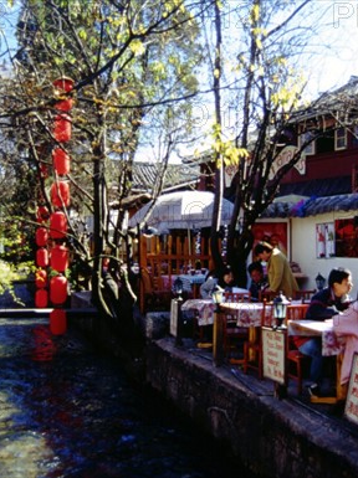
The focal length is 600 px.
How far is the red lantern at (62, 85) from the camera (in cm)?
810.2
